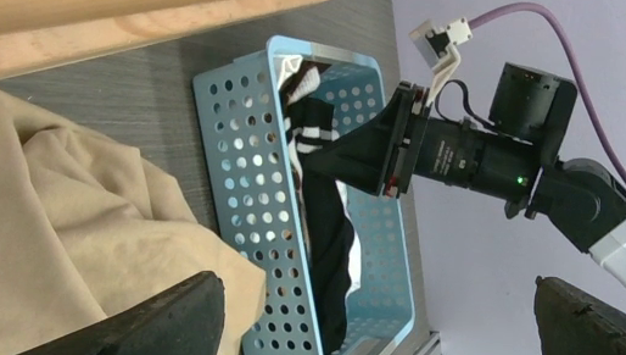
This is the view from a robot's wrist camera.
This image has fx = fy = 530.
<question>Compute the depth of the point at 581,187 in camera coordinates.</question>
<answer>approx. 41.4 cm</answer>
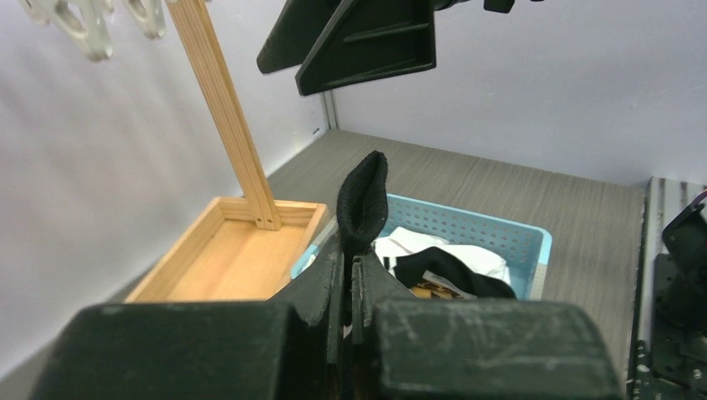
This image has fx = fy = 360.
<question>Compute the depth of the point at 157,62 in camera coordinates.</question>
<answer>approx. 59.1 cm</answer>
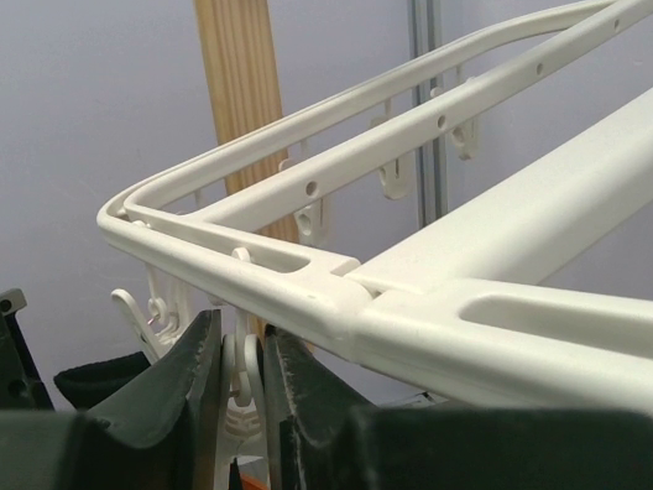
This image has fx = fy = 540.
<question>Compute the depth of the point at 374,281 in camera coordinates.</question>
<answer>approx. 10.6 cm</answer>
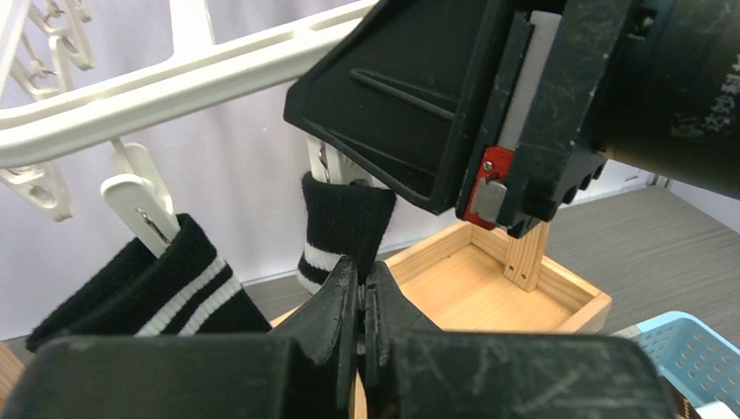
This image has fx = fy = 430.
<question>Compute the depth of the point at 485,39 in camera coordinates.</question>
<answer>approx. 9.1 cm</answer>
